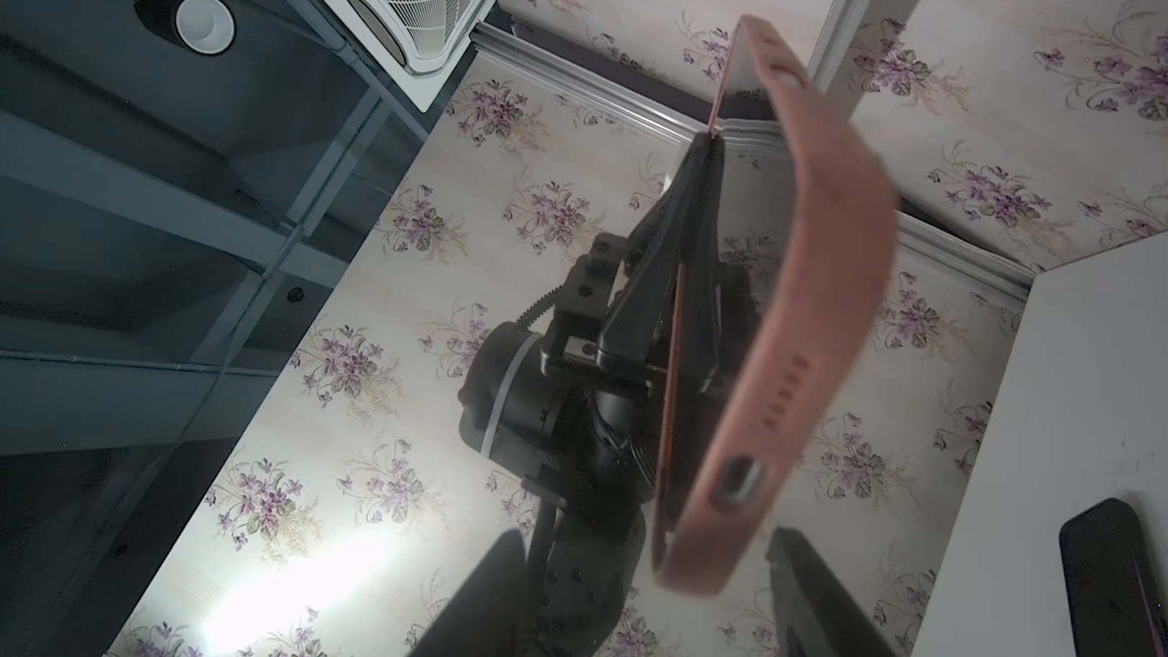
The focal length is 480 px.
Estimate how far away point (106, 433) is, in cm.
188.7
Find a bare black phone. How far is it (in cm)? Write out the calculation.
Location: (1124, 650)
Endpoints: (1072, 627), (1162, 601)
Span in pixels = √((1162 - 1072)² + (627 - 601)²) = 94 px
Real span ≈ 6.7 cm
Depth = focal length × real span / span in pixels = 480 × 6.7 / 94 = 34.2 cm
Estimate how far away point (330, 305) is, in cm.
76.7
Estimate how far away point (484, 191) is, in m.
0.802
